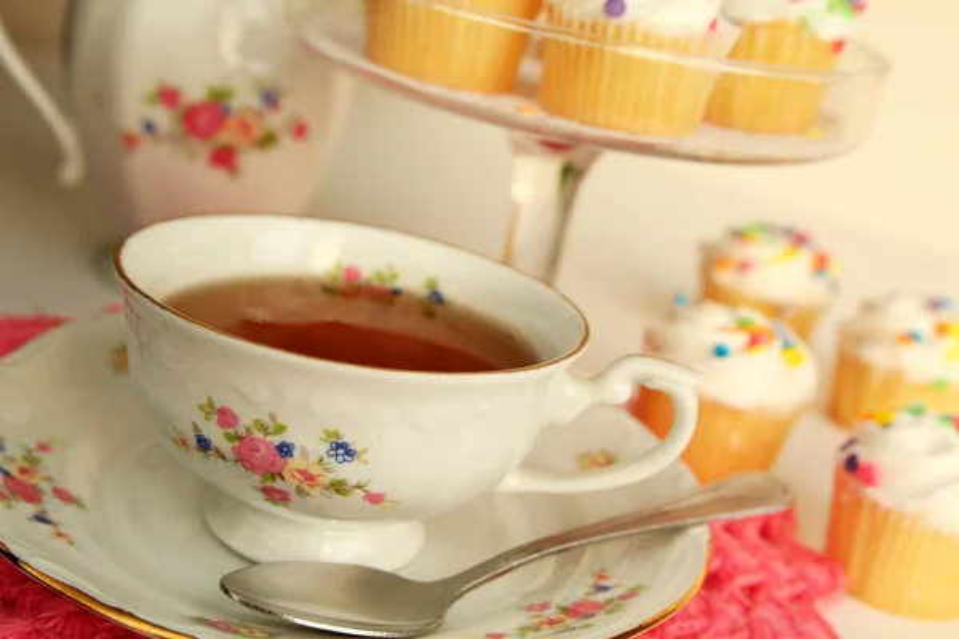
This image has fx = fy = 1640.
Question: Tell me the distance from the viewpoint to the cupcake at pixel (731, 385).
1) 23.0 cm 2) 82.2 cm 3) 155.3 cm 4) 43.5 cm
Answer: 4)

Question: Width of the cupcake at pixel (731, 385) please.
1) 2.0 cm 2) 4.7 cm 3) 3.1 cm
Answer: 2)

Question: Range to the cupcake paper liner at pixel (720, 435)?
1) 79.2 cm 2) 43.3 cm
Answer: 2)

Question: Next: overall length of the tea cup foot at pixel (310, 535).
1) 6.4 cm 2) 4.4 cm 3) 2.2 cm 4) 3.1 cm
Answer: 2)

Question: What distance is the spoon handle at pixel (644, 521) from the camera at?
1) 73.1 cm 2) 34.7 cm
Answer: 2)

